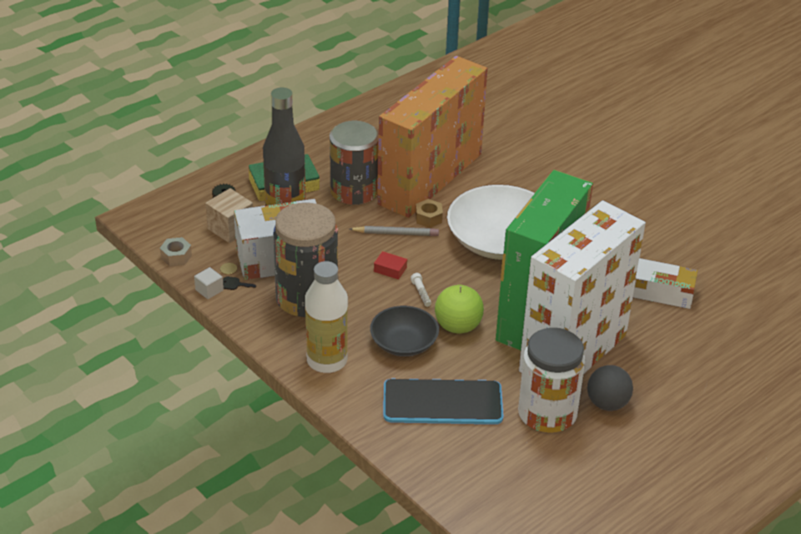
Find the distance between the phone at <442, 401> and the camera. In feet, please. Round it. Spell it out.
six feet

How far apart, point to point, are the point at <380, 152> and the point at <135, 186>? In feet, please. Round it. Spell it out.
four feet

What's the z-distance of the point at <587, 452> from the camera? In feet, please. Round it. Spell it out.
six feet

